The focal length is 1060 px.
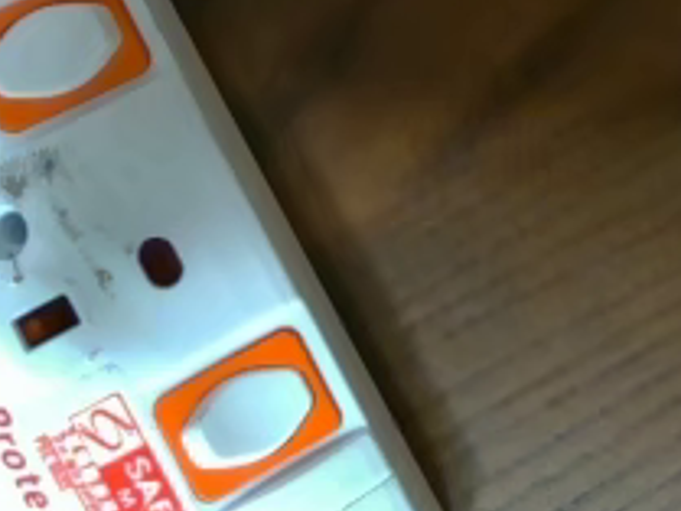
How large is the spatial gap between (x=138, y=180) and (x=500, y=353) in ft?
0.194

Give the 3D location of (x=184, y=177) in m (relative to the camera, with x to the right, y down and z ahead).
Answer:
(-0.021, -0.011, 0.141)

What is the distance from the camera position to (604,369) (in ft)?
0.515

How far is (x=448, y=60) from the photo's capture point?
0.154 m

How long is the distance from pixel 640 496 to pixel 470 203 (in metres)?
0.051

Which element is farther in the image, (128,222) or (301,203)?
(301,203)

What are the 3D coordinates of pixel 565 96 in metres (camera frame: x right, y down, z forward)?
(0.033, -0.023, 0.152)

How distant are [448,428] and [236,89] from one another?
0.197 ft

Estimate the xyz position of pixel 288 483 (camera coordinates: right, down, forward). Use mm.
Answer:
(-7, 29, 141)

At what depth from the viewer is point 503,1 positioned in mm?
152

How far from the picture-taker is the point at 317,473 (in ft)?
0.465

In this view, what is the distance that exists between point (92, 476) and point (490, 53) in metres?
0.080

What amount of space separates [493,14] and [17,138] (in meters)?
0.069

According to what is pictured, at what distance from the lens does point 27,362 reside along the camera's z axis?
141 millimetres

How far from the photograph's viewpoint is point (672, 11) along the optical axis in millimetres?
149

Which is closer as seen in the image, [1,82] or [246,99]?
[1,82]

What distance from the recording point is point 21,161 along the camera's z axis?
0.138 metres

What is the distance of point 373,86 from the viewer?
0.156m

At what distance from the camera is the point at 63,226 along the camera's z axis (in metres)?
0.138

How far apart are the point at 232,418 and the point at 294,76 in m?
0.051
